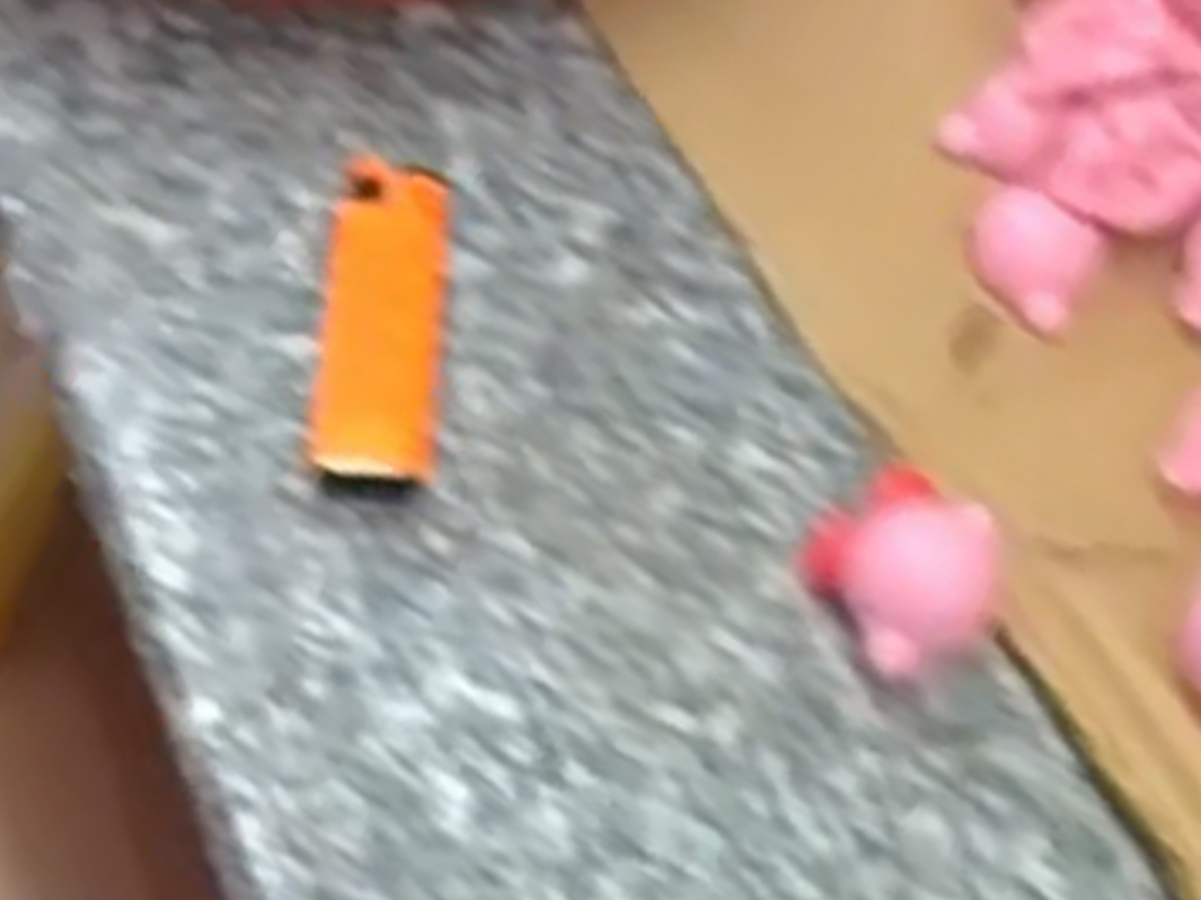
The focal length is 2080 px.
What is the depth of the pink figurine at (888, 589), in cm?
41.1
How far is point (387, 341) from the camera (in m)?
0.44
